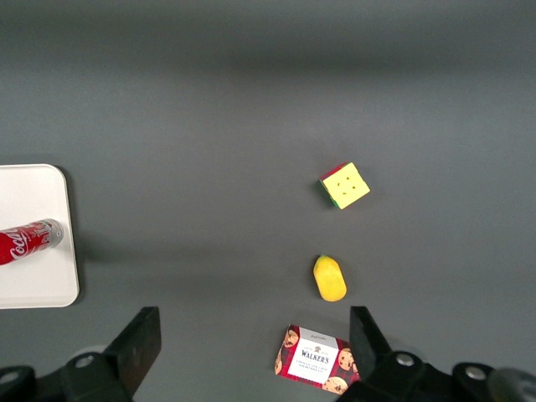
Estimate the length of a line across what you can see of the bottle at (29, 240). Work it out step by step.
Physical span ≈ 4.6 cm
Endpoints: (25, 225), (33, 252)
Span in the image = √((33 − 25)² + (252 − 225)²) = 28 px
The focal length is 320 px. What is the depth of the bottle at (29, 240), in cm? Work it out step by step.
Distance from the camera = focal length × physical span ÷ span in the image = 320 × 4.6 ÷ 28 = 52.6 cm
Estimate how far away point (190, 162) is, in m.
0.575
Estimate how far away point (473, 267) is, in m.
0.598
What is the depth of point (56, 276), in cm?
59.7
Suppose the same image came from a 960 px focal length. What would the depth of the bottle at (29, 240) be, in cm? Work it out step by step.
Distance from the camera = focal length × physical span ÷ span in the image = 960 × 4.6 ÷ 28 = 157.7 cm
